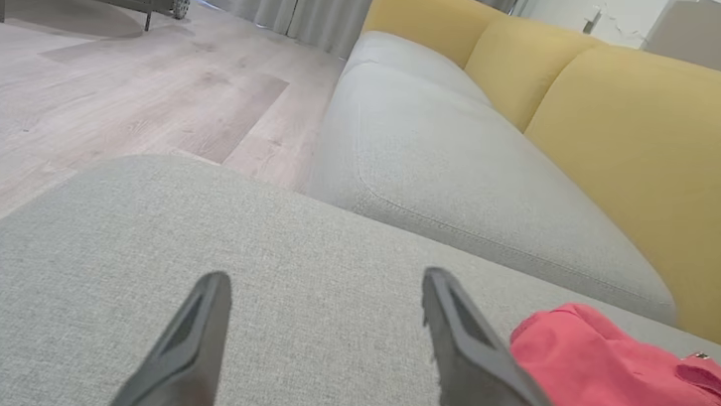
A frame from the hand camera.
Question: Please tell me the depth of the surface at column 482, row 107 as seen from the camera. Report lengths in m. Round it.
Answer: 1.44m

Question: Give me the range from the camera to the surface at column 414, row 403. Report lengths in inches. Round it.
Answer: 11in

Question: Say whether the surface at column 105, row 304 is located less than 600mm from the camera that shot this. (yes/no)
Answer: Yes

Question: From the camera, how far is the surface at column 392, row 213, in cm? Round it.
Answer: 65cm

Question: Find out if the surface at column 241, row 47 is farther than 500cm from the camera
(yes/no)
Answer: No

